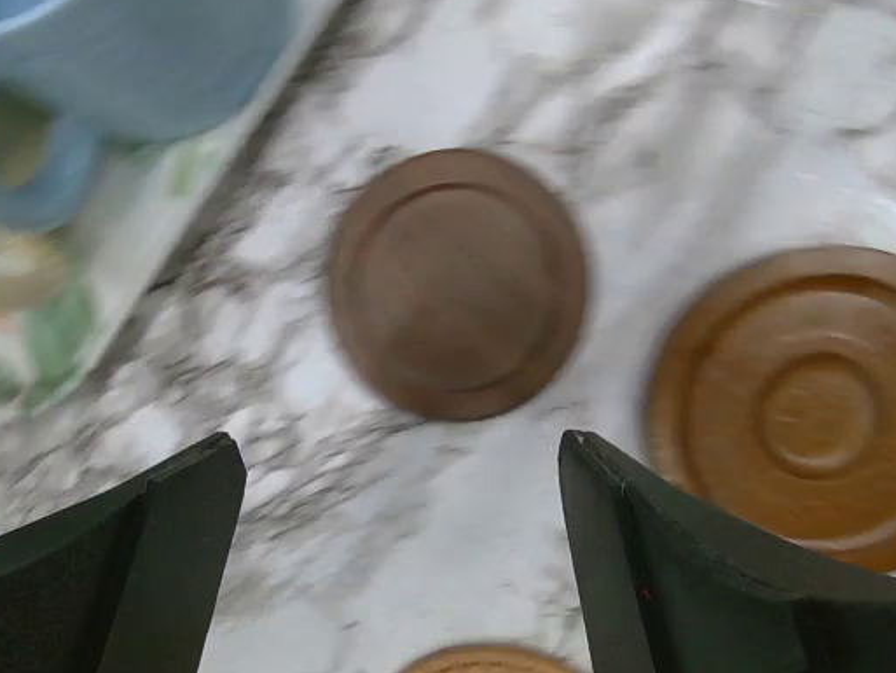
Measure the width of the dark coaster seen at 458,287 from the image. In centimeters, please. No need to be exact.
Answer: 8 cm
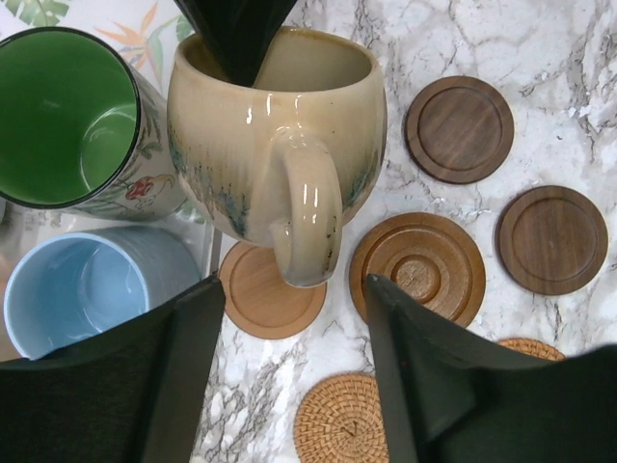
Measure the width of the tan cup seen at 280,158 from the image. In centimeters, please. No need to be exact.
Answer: 9 cm
